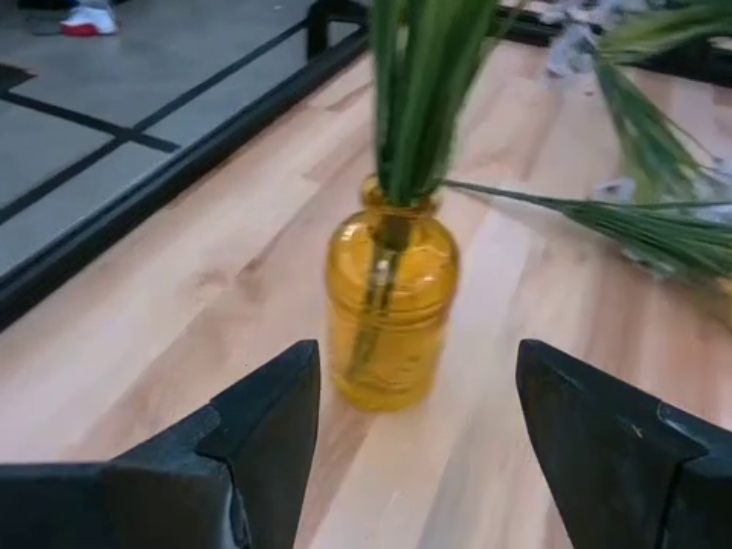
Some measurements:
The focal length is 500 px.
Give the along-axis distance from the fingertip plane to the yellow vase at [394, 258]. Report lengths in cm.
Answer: 10.6
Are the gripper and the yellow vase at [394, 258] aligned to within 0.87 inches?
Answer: Yes
